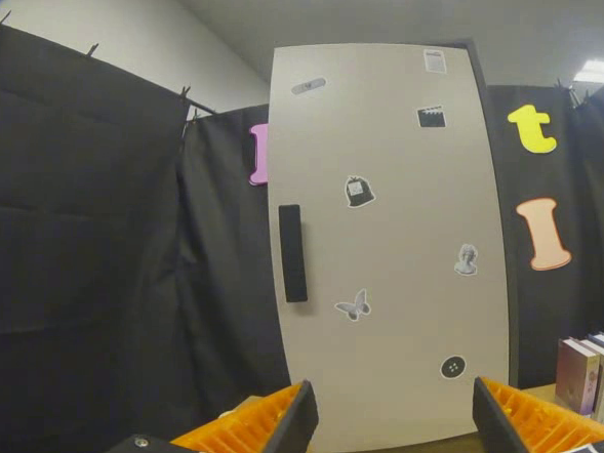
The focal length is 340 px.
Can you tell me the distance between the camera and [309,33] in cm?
233.0

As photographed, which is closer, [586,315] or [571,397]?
[571,397]

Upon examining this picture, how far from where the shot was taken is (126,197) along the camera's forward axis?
113.3 cm

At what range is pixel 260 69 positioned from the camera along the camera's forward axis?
9.276ft

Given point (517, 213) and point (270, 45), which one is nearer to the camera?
point (517, 213)

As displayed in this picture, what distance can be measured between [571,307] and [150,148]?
178.6cm

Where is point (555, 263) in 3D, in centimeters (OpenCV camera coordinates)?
(88.8, 14.9, 94.1)

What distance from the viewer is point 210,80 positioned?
2139 mm

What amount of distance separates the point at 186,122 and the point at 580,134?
181.2 centimetres

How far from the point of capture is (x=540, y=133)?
3.609ft

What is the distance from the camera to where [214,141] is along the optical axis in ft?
4.75

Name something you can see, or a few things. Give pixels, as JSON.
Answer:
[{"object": "tall pale-grey cabinet door", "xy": [389, 249]}]

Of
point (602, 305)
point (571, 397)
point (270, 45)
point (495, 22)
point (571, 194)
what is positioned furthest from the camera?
point (270, 45)

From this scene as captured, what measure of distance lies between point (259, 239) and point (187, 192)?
1.338ft

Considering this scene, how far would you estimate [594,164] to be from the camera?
93.0 cm

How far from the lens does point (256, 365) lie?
1.07 meters

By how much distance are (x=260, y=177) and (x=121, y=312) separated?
79.2cm

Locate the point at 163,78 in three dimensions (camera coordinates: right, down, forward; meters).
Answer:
(-0.877, -0.966, 1.667)
